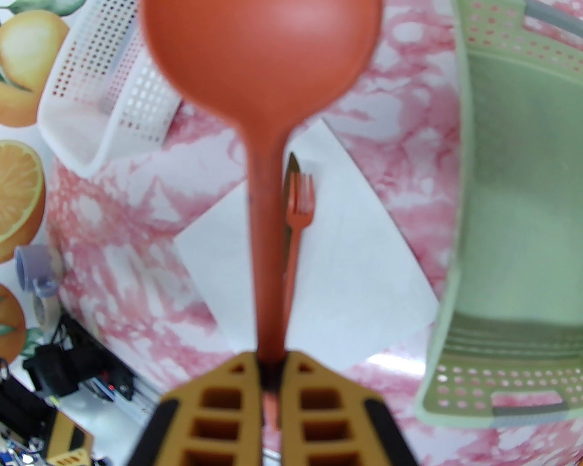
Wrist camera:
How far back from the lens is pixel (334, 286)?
24.9 cm
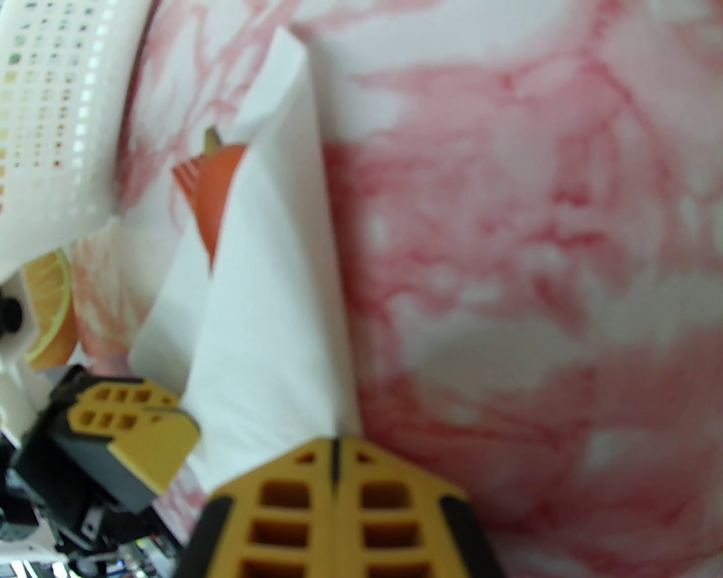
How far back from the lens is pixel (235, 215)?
8.8 cm
